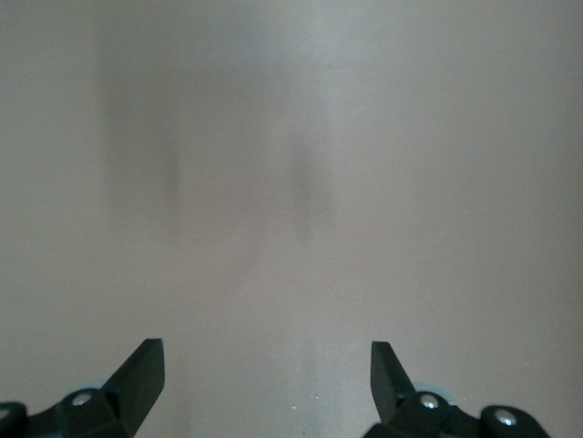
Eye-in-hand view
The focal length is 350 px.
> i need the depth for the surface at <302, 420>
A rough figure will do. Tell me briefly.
About 26cm.
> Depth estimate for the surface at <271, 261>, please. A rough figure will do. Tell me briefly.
Close to 26cm.
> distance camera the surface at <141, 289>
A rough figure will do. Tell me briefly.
Close to 26cm.
